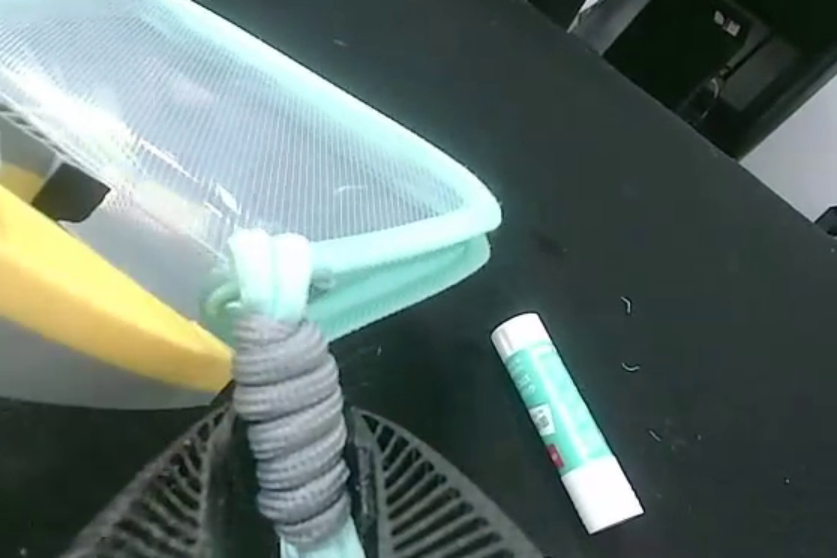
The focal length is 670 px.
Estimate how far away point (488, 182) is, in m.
0.311
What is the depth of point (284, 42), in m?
0.315
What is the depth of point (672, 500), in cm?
25.1
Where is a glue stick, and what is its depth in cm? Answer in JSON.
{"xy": [591, 476], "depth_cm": 22.6}
